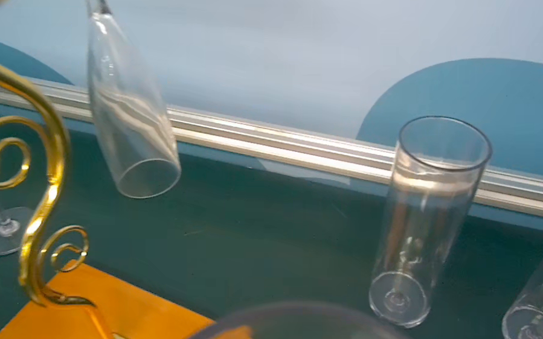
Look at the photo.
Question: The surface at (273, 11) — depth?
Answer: 464 millimetres

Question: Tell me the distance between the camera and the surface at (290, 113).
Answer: 527 millimetres

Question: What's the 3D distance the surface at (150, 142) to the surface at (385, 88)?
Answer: 277 millimetres

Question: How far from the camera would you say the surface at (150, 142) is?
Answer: 322 millimetres

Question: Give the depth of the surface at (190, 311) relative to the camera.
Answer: 385 millimetres

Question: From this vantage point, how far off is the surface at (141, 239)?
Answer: 481 millimetres

